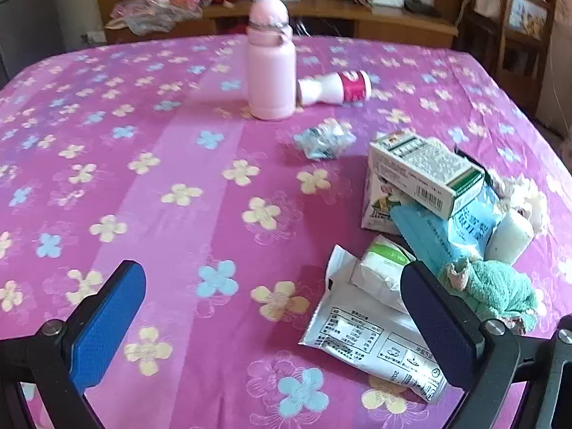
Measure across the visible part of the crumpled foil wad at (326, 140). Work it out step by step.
Physical size: about 4.6 cm
Endpoints: (318, 124), (335, 158)
Apparent size = sqrt((335 - 318)^2 + (158 - 124)^2) = 38 px
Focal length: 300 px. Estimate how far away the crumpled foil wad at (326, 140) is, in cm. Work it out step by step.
Distance from the camera = focal length * physical size / apparent size = 300 * 4.6 / 38 = 36.3 cm
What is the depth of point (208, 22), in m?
1.286
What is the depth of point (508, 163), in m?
0.345
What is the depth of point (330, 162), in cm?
35.1
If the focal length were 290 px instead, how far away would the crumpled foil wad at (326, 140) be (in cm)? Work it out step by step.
Distance from the camera = focal length * physical size / apparent size = 290 * 4.6 / 38 = 35.1 cm
